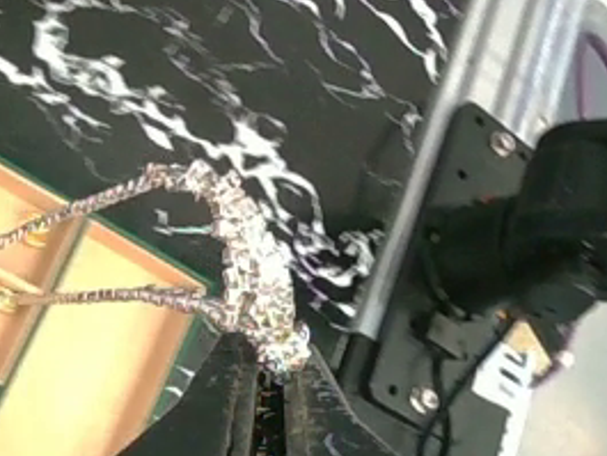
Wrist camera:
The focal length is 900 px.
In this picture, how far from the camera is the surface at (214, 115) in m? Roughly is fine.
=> 0.46
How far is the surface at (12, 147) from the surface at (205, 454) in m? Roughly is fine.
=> 0.34
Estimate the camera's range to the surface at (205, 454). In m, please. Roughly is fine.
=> 0.09
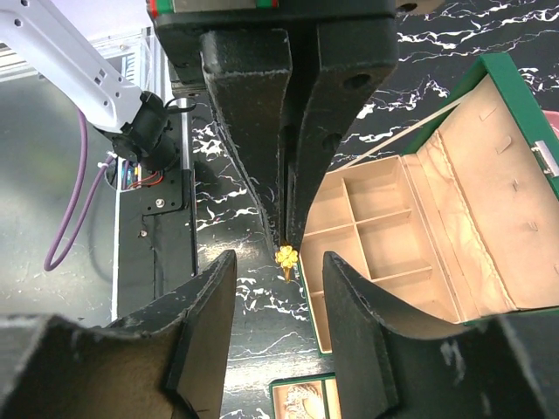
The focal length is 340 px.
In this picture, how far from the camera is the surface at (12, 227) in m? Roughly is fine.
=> 0.58
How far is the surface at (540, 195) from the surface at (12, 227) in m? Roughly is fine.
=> 0.74
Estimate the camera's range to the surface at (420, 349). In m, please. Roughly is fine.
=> 0.04
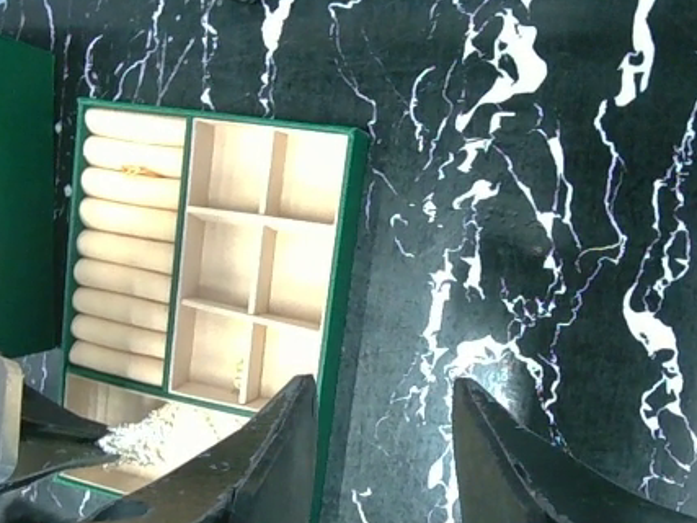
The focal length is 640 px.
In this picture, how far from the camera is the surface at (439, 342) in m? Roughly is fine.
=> 0.32
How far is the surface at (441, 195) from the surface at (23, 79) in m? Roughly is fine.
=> 0.24
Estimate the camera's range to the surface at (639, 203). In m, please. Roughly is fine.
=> 0.29
